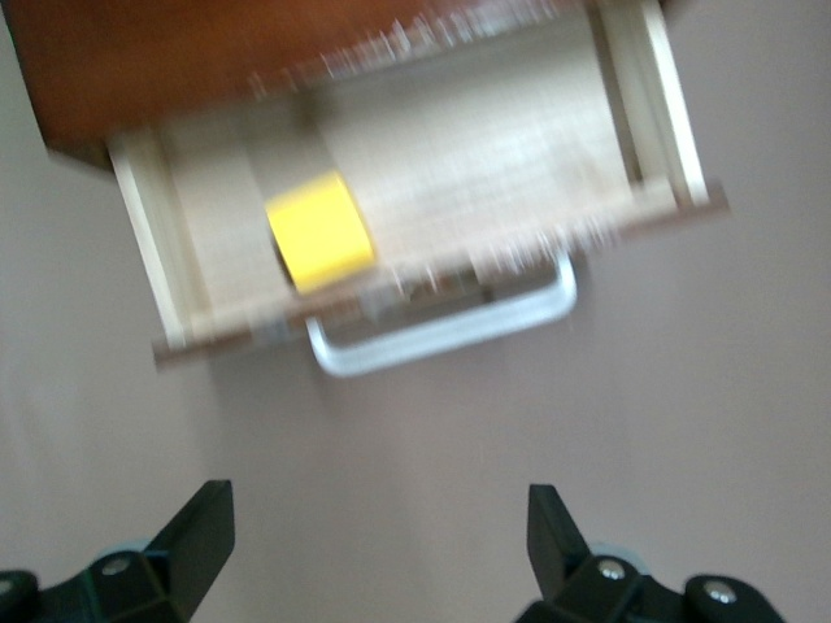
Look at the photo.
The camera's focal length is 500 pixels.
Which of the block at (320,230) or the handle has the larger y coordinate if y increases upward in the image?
the block

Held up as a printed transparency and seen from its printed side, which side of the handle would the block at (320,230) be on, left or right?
left

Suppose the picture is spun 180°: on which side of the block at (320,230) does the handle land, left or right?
left

